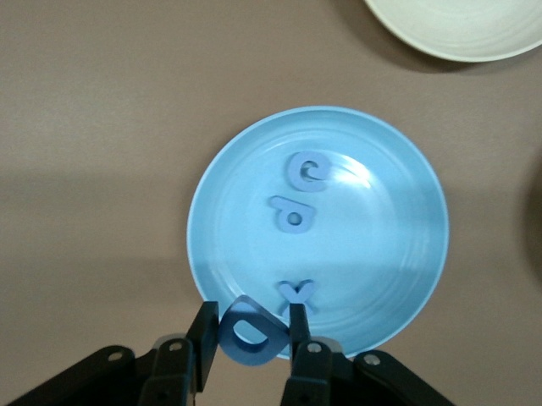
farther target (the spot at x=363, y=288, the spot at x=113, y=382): the spot at x=363, y=288
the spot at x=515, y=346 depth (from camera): 0.294 metres
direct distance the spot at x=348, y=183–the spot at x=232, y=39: 0.144 metres
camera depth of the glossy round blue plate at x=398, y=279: 0.271 metres
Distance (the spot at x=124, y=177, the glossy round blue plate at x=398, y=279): 0.239 metres
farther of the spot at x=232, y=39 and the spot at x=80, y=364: the spot at x=232, y=39
